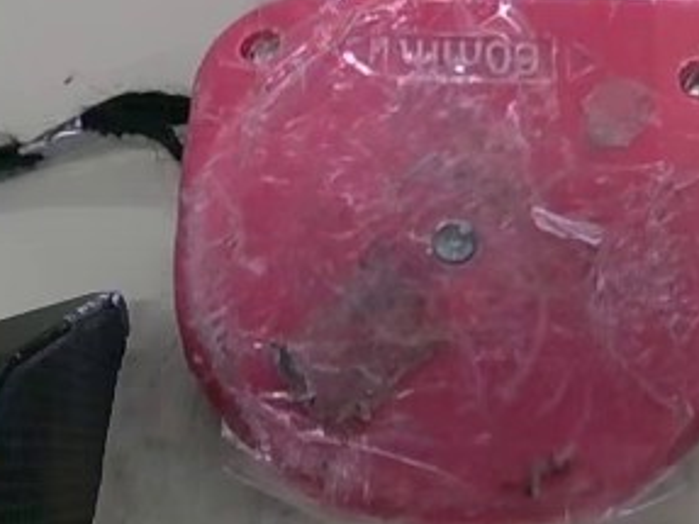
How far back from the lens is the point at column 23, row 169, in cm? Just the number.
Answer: 11.4
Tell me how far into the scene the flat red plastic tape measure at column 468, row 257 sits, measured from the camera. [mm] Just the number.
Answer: 91
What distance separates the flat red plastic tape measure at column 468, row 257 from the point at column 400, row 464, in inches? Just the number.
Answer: 0.8
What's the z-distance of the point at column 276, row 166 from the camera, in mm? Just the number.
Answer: 94
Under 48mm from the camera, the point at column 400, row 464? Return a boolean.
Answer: False
